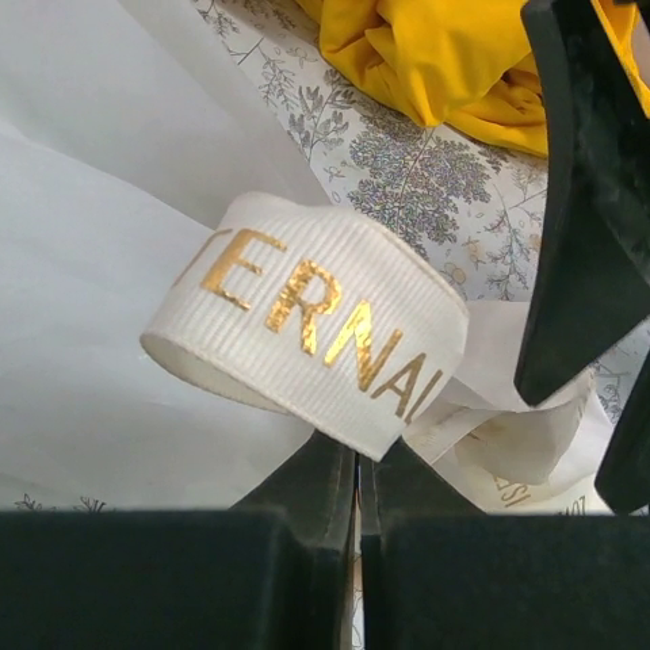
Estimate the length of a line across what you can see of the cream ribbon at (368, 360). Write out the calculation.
Physical size ≈ 2.7 cm
Edges: (336, 439), (414, 251)
Size in the image = √((414 − 336)² + (439 − 251)²) = 204 px
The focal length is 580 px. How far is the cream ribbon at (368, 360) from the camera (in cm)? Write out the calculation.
Distance = focal length × physical size ÷ size in the image = 580 × 2.7 ÷ 204 = 7.7 cm
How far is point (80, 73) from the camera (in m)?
0.207
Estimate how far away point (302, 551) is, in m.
0.040
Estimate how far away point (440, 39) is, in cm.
33.3
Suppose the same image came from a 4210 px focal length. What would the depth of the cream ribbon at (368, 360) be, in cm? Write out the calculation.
Distance = focal length × physical size ÷ size in the image = 4210 × 2.7 ÷ 204 = 55.7 cm
